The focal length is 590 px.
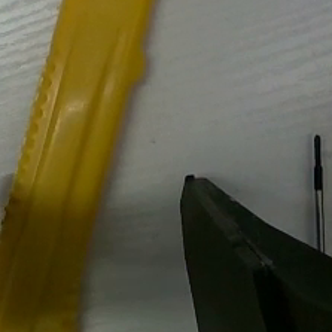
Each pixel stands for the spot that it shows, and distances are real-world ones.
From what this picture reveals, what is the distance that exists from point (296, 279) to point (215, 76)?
0.251 ft

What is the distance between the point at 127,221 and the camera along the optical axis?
0.511 feet

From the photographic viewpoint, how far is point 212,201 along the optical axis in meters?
0.124

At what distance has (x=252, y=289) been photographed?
87mm

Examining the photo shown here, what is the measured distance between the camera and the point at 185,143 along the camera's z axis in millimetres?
153

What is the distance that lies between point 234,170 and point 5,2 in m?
0.074

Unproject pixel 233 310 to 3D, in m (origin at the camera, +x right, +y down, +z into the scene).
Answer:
(0.011, 0.023, 0.101)

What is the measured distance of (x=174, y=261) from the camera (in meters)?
0.157

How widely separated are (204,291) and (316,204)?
4.6 cm

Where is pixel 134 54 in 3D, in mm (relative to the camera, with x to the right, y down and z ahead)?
(-8, -28, 145)

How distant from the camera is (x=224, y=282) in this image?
4.18 inches

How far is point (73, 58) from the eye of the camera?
0.145 meters

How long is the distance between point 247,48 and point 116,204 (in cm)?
5.2

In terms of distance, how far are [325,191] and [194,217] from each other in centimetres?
4.0

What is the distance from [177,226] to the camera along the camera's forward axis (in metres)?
0.156

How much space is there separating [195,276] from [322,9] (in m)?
0.073

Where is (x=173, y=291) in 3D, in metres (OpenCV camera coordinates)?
(0.002, 0.032, 0.158)

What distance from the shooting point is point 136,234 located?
0.156 meters
